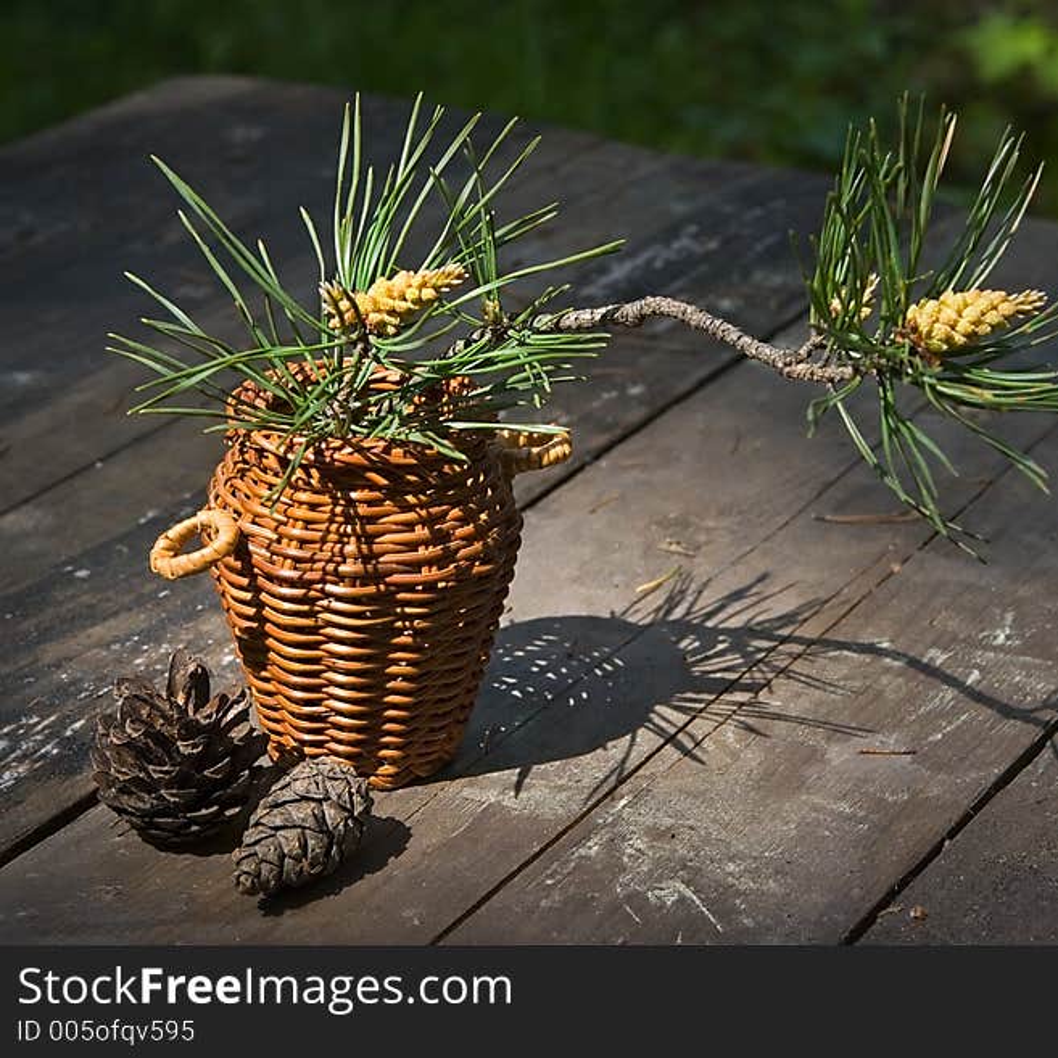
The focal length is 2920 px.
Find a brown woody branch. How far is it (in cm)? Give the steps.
Position in the image: (714, 329)
Edge pixels: (540, 316), (862, 367)
Apparent span = √((862 − 540)² + (367 − 316)²) = 326 px
True span ≈ 9.6 cm
Distance from the camera = focal length × true span ÷ apparent span = 2920 × 9.6 ÷ 326 = 86.0 cm
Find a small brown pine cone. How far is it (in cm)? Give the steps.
Position in the image: (303, 826)
Edge pixels: (242, 891), (355, 775)
Apparent span = √((355 − 242)² + (891 − 775)²) = 162 px
True span ≈ 4.8 cm
Distance from the camera = focal length × true span ÷ apparent span = 2920 × 4.8 ÷ 162 = 86.5 cm
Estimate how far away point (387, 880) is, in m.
0.89
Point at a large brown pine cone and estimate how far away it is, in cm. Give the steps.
Position in the image: (176, 754)
Edge pixels: (161, 844), (192, 656)
Apparent span = √((192 − 161)² + (844 − 656)²) = 191 px
True span ≈ 5.8 cm
Distance from the camera = focal length × true span ÷ apparent span = 2920 × 5.8 ÷ 191 = 88.7 cm
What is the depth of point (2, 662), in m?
1.00
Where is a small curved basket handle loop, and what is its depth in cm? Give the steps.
Position in the image: (202, 556)
Edge pixels: (150, 567), (235, 522)
Apparent span = √((235 − 150)² + (567 − 522)²) = 96 px
True span ≈ 2.9 cm
Distance from the camera = focal length × true span ÷ apparent span = 2920 × 2.9 ÷ 96 = 88.2 cm
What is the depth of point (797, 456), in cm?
115.8
